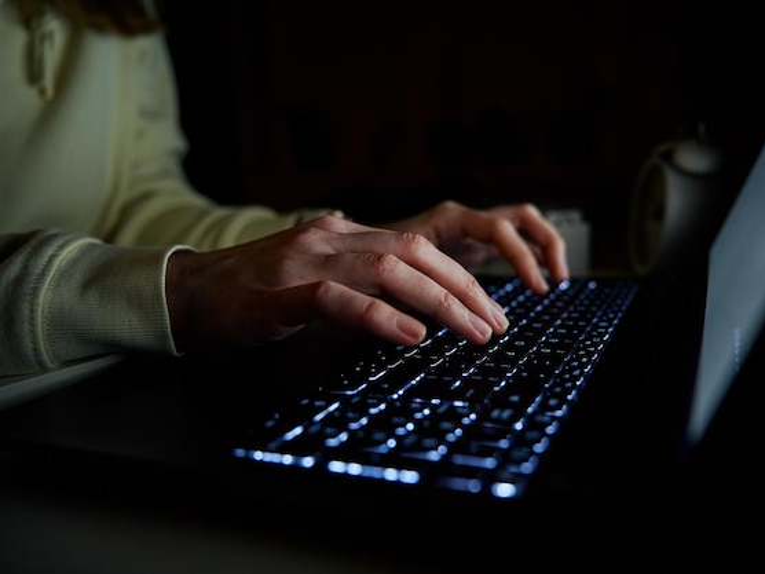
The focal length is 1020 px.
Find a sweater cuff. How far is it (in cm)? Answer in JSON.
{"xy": [103, 302], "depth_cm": 58.4}
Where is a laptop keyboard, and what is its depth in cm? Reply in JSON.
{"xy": [457, 398], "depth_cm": 49.0}
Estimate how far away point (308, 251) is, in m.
0.609
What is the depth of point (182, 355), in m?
0.613
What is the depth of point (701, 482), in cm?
42.8
